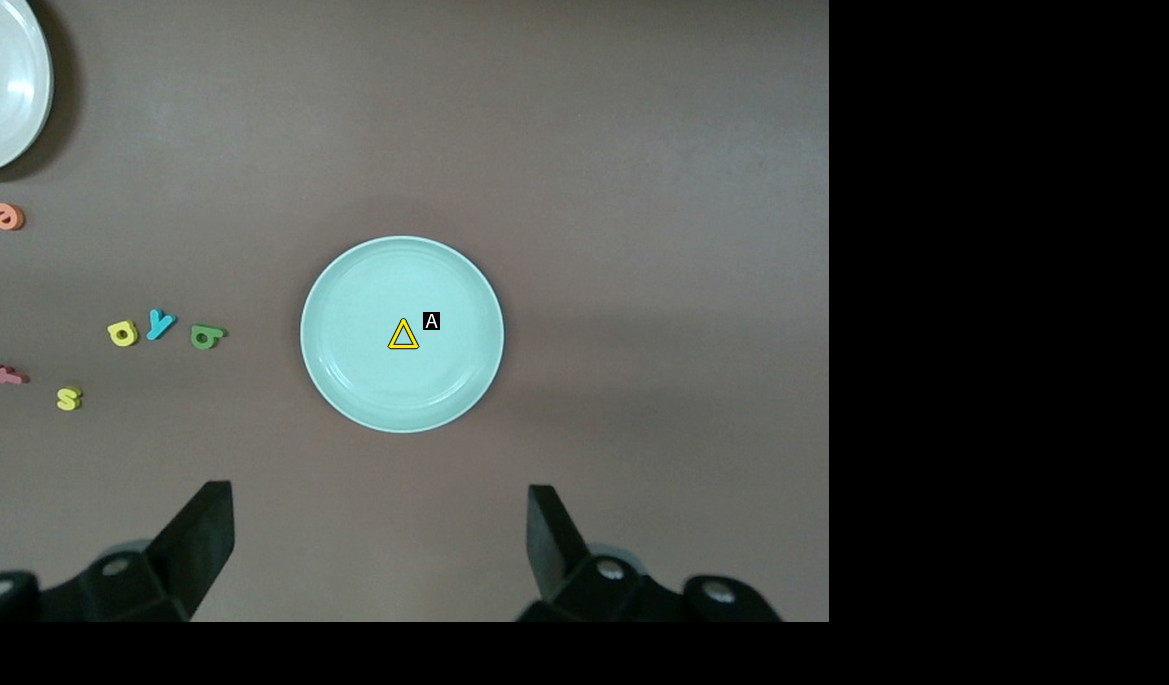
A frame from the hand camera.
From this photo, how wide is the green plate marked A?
19.9 centimetres
